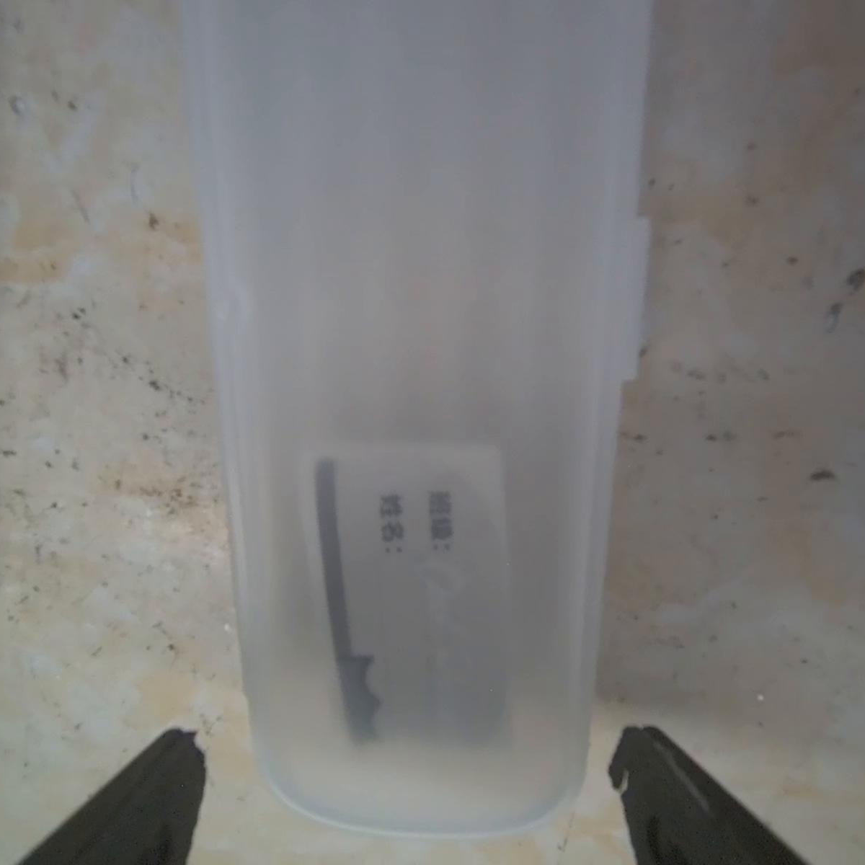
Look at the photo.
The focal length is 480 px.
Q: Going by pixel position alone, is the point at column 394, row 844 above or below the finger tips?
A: below
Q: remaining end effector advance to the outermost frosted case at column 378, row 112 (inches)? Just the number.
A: 1.8
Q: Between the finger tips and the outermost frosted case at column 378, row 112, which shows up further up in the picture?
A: the outermost frosted case at column 378, row 112
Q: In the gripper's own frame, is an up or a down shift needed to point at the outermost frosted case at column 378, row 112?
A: up
